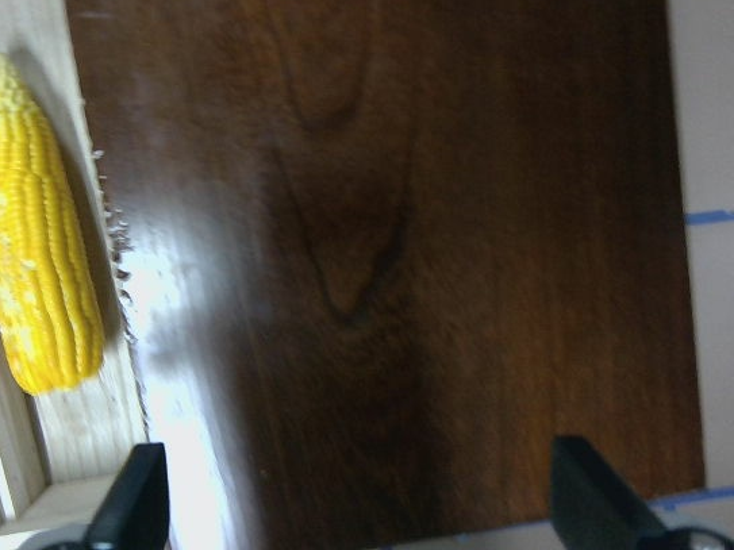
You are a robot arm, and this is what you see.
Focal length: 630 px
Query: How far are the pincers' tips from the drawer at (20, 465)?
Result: 28.3 cm.
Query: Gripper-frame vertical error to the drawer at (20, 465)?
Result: Down 10.3 cm.
